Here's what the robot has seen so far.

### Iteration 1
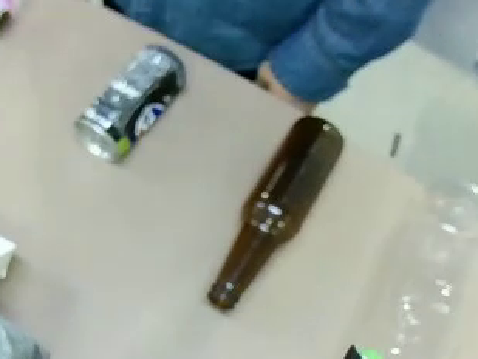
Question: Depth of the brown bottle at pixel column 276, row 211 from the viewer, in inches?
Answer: 19

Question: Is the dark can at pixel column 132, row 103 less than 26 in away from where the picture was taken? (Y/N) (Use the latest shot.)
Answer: Y


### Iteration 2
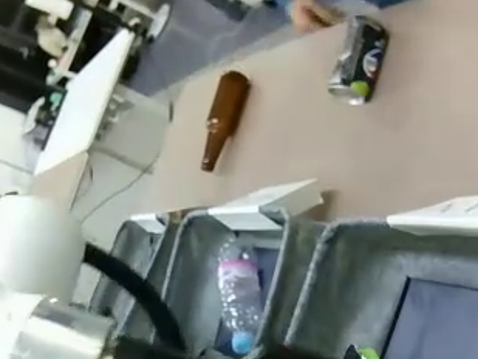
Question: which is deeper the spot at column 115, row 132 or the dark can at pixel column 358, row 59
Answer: spot at column 115, row 132


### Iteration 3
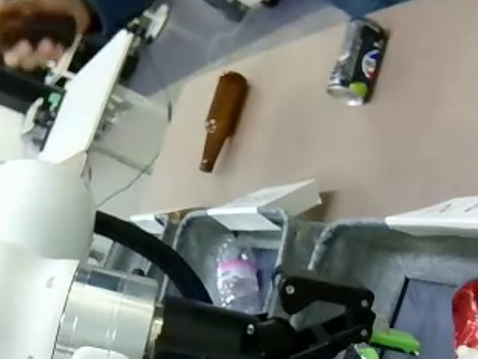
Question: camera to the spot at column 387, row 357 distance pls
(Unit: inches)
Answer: 21

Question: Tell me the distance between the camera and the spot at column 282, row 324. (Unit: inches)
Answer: 13

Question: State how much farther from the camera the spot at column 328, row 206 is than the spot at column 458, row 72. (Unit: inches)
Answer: 5


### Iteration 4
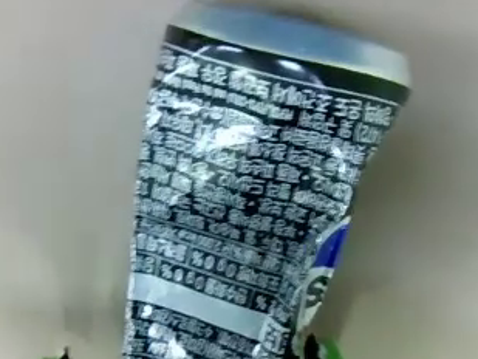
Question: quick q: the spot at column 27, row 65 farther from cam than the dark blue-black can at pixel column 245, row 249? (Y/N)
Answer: Y


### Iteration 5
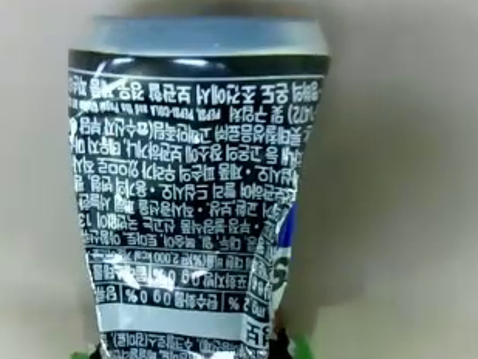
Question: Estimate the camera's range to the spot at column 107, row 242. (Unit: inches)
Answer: 4

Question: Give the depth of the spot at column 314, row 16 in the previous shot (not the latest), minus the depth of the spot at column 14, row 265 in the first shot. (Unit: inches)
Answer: -13

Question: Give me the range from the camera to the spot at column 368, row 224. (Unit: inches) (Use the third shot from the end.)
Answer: 20

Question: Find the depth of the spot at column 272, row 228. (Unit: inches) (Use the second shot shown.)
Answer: 28

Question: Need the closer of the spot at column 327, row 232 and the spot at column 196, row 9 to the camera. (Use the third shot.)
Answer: spot at column 327, row 232

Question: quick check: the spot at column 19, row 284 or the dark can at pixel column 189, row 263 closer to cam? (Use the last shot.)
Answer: dark can at pixel column 189, row 263

